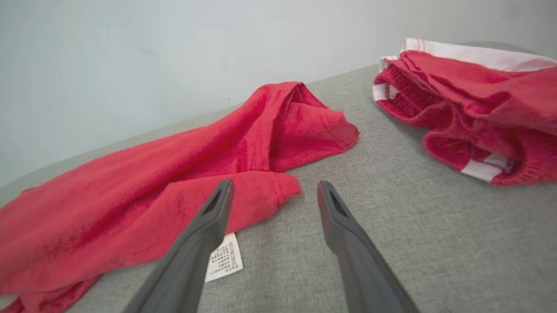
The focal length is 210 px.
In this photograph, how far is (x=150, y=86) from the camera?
56.3cm

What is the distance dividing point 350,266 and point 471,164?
13.5 cm

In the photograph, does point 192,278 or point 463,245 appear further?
point 463,245

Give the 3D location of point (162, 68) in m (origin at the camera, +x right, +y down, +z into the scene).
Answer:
(-0.291, -0.218, 0.534)

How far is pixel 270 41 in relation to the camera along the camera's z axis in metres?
0.50

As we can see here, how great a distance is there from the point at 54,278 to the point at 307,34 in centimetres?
55.8

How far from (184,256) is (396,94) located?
0.764 ft

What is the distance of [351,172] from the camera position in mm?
172

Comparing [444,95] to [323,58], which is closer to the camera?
[444,95]

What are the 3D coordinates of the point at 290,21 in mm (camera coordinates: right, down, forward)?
(26, -298, 476)

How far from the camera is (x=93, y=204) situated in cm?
14.8

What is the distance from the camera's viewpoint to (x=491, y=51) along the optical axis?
7.44 inches

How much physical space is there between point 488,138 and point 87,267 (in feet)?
0.89

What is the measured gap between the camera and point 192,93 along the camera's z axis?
0.58 meters

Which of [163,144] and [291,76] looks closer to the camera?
[163,144]

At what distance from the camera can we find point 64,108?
0.59m

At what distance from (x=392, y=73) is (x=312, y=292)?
7.54 inches

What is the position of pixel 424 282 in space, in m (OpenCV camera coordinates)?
(0.078, 0.068, 0.112)

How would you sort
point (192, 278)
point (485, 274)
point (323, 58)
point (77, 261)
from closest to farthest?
1. point (192, 278)
2. point (485, 274)
3. point (77, 261)
4. point (323, 58)

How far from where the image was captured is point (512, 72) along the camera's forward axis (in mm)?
177

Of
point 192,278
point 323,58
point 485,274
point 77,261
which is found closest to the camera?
point 192,278

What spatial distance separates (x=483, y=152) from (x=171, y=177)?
0.729ft

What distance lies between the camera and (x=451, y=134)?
0.13 meters
